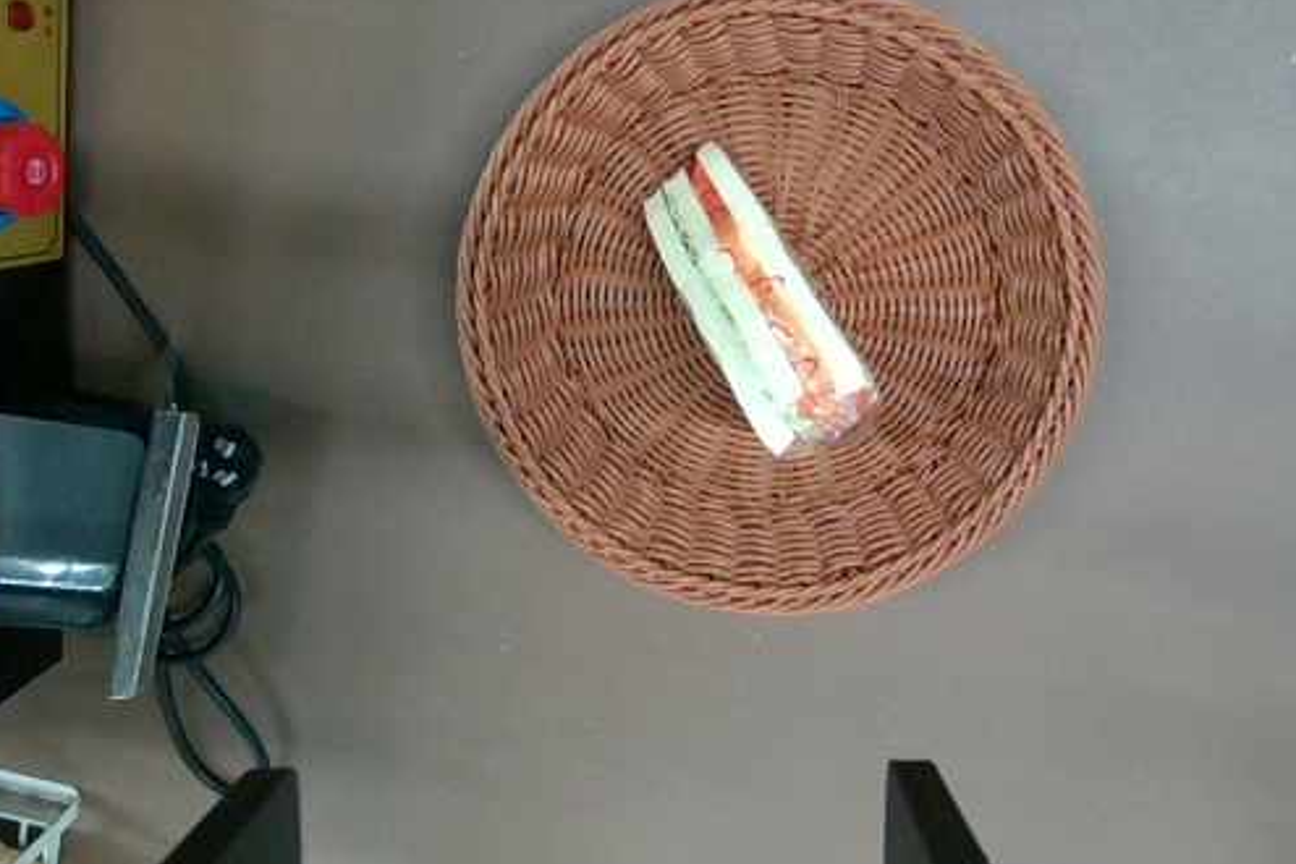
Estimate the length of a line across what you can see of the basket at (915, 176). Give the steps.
Physical size ≈ 29.1 cm
Edges: (459, 295), (1100, 295)
Size in the image = 1100 - 459 = 641 px
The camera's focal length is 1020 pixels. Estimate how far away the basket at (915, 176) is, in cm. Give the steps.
Depth = focal length * physical size / size in the image = 1020 * 29.1 / 641 = 46.3 cm
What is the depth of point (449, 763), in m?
0.583
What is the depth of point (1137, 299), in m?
0.512
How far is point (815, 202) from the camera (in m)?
0.486
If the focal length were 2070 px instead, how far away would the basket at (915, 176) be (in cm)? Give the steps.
Depth = focal length * physical size / size in the image = 2070 * 29.1 / 641 = 94.0 cm
